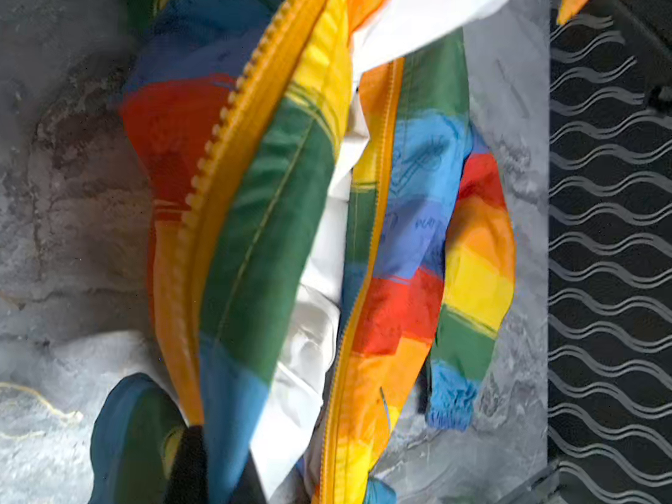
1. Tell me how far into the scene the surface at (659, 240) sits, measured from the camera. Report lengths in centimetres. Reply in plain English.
72.8cm.
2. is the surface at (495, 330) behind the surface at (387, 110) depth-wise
Yes.
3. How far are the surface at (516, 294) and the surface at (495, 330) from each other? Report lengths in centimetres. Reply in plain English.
I get 15.0cm.
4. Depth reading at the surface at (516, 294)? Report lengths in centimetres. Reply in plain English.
I'd say 67.4cm.
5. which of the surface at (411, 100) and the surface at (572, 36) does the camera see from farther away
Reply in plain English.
the surface at (572, 36)
